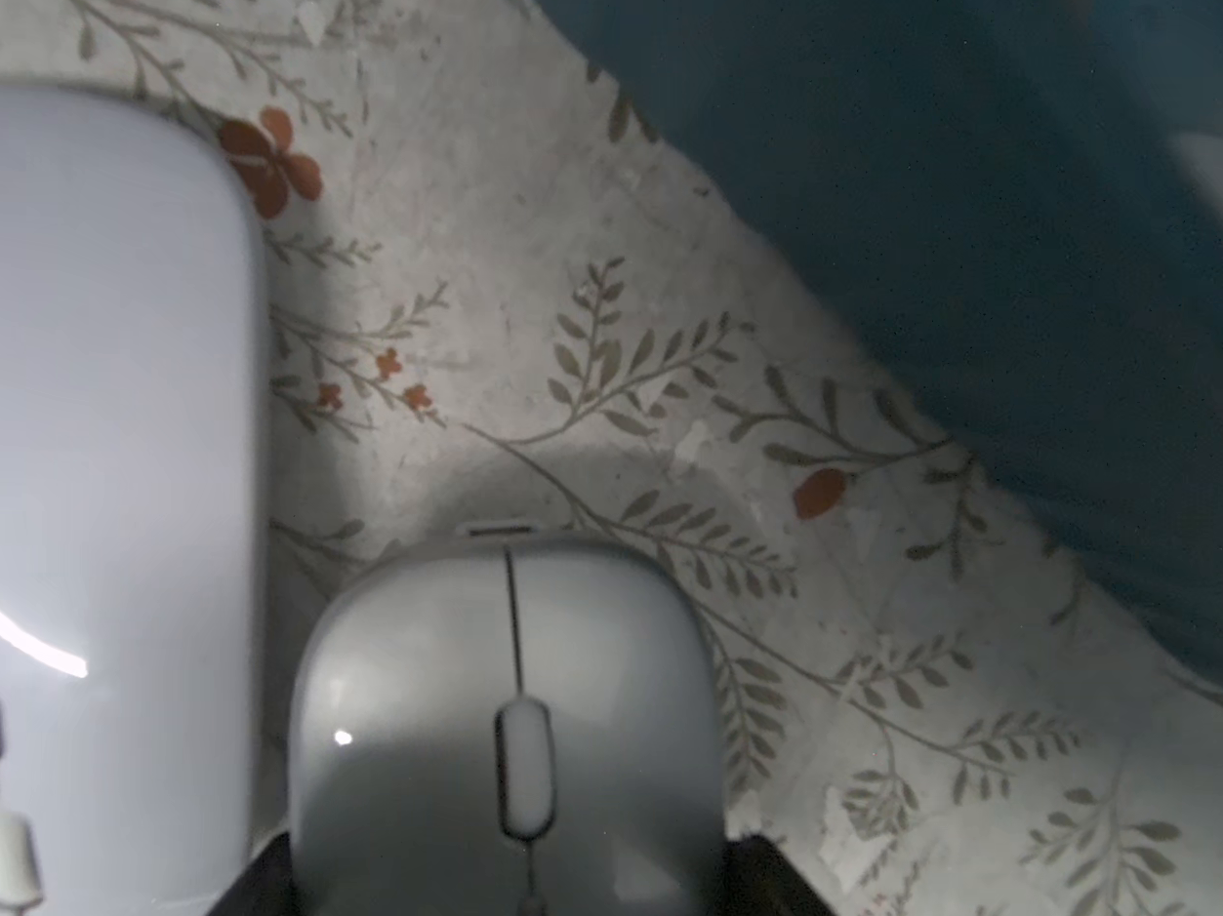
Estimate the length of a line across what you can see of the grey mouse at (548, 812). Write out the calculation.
Real span: about 5.4 cm
Opposite edges: (292, 812), (721, 812)
Span in the image = 721 - 292 = 429 px
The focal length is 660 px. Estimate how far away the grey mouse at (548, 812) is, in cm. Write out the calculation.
Distance from the camera = focal length * real span / span in the image = 660 * 5.4 / 429 = 8.3 cm
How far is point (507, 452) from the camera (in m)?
0.106
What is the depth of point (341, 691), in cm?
7.9
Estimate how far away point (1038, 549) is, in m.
0.121
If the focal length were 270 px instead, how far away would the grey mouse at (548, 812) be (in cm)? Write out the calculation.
Distance from the camera = focal length * real span / span in the image = 270 * 5.4 / 429 = 3.4 cm
